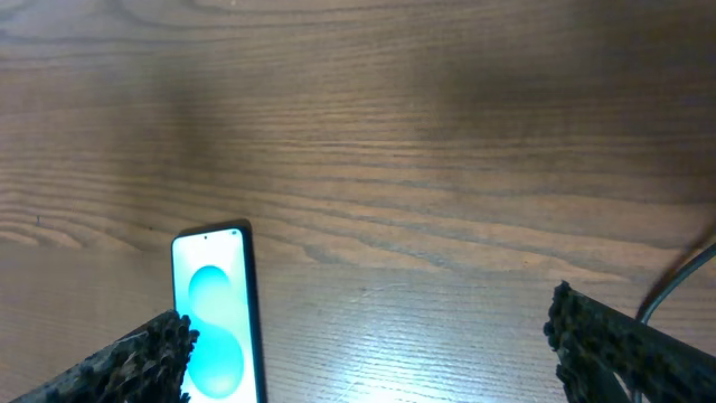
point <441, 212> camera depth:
25 cm
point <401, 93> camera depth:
27 cm
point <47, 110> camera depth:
39 cm
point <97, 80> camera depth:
37 cm
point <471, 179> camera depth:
25 cm
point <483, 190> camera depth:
24 cm
